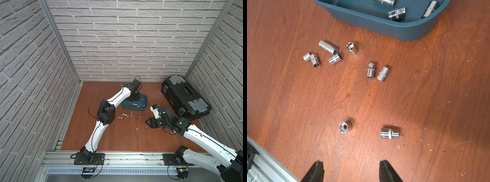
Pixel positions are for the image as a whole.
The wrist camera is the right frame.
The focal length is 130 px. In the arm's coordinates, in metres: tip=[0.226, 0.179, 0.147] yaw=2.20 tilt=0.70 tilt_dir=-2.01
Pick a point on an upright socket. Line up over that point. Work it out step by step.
Upright socket: at (345, 126)
Going straight down, the gripper lands at: (383, 139)
Error right in the image: about -0.071 m
Error up in the image: about 0.018 m
Image right, in the arm's axes = (cos(yaw), sin(yaw)) = (cos(2.20), sin(2.20)) = (-0.589, 0.808)
Image up, in the arm's axes = (-sin(yaw), cos(yaw)) = (-0.808, -0.589)
Move = error right * image right + error up * image up = -0.071 * (-0.589, 0.808) + 0.018 * (-0.808, -0.589) = (0.027, -0.068) m
Target = tip + move = (0.226, 0.179) + (0.027, -0.068) = (0.253, 0.111) m
Length of the move = sqrt(0.027^2 + (-0.068)^2) = 0.073 m
Lined up before moving (within 0.02 m)? 0.073 >= 0.02, so no
